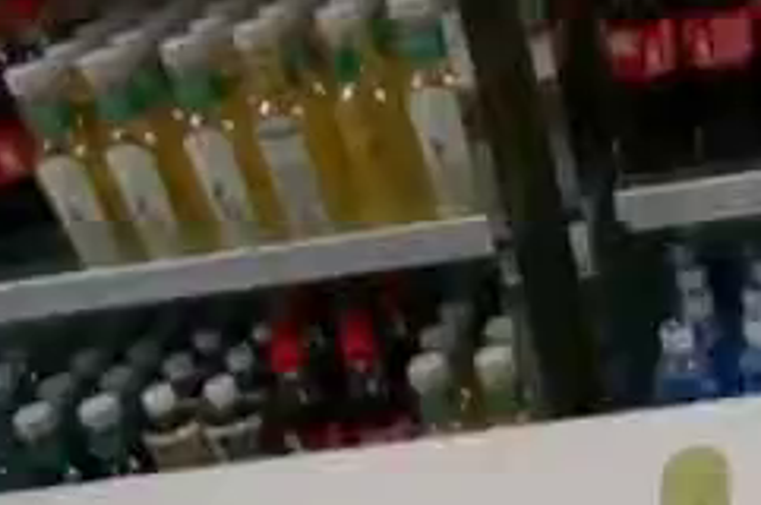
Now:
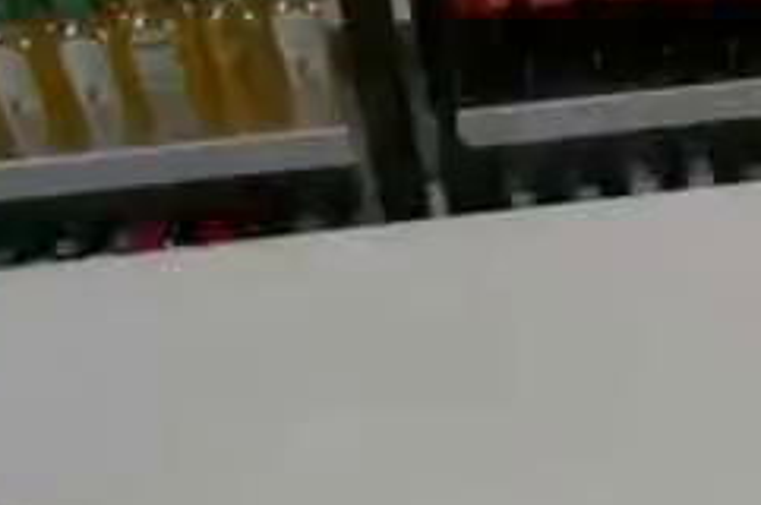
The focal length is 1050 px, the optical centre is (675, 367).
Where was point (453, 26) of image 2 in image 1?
[609, 92]
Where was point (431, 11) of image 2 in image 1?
[583, 76]
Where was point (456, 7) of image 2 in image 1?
[613, 73]
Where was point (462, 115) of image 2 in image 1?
[621, 196]
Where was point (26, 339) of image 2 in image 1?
out of view
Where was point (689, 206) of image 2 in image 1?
out of view
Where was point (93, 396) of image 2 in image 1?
out of view
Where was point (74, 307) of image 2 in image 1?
out of view
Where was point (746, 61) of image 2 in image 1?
out of view
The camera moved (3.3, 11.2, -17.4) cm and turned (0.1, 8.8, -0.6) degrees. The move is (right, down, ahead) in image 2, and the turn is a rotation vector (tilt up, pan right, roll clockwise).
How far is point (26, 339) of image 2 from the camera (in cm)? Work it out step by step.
Match in image 1: out of view, so can't triangulate
Depth ≈ 53.4 cm
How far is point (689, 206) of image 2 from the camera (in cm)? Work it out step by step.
Match in image 1: out of view, so can't triangulate
Depth ≈ 63.3 cm
